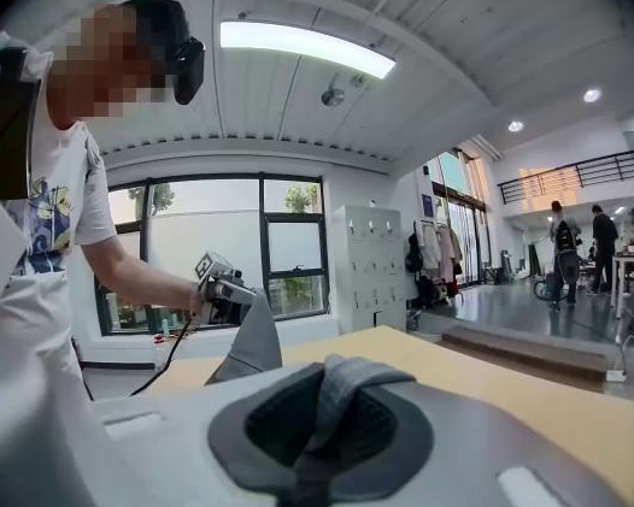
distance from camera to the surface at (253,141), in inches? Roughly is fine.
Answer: about 89 in
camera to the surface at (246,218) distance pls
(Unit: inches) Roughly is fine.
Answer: about 100 in
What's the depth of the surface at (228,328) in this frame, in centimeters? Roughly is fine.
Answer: about 222 cm
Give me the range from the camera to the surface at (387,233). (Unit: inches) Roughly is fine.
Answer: about 92 in
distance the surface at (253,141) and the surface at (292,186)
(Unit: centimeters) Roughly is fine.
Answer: about 86 cm
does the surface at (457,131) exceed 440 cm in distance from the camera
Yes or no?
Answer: no
